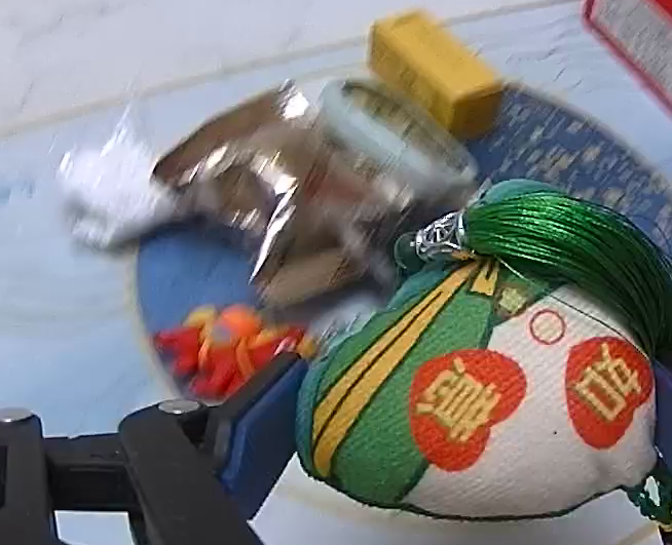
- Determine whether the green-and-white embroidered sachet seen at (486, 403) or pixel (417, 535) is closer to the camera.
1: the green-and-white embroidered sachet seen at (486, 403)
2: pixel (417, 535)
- 1
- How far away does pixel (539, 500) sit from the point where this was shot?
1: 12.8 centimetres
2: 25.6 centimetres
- 1
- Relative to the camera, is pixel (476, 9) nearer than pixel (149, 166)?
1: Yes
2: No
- 2
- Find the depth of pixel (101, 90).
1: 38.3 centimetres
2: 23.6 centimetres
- 1
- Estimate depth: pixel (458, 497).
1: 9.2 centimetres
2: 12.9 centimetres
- 2
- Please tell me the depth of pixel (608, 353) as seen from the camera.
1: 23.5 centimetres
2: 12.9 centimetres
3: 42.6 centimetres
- 2
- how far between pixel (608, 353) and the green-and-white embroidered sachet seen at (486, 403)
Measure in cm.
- 2.4 centimetres
